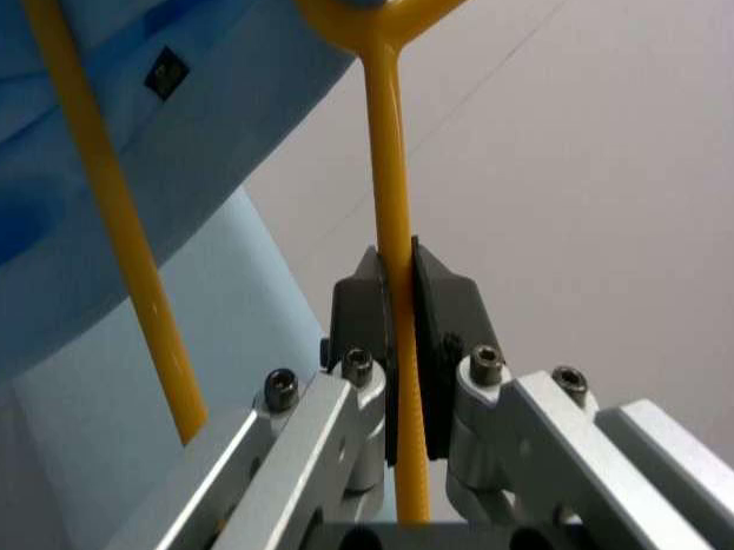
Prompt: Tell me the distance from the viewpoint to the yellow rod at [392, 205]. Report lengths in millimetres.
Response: The yellow rod at [392, 205] sits about 128 millimetres away.

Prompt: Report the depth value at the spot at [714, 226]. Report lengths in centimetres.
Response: Its depth is about 61.8 centimetres.

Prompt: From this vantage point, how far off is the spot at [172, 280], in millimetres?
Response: I'd say 570 millimetres.

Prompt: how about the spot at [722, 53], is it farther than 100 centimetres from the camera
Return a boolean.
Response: false

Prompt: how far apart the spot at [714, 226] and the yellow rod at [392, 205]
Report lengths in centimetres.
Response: Estimated: 73.9 centimetres.

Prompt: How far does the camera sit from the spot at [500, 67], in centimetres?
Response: Roughly 68.3 centimetres.

